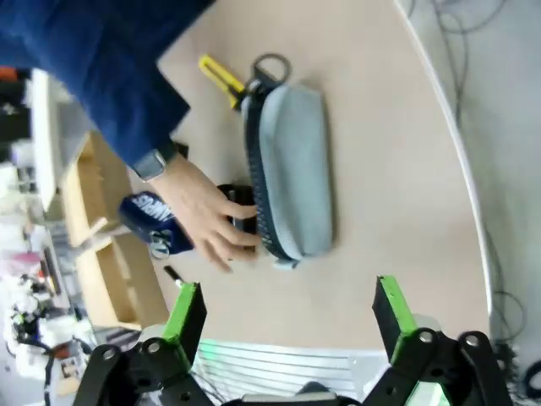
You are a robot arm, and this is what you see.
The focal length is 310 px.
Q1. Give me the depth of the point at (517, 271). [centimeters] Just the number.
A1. 30.2

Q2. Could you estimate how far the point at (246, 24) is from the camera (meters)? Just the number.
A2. 0.424

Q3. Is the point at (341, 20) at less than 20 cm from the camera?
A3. Nope

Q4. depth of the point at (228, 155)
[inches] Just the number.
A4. 19.3

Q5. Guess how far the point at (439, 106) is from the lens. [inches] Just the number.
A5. 11.0

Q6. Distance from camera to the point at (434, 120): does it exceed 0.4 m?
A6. Nope

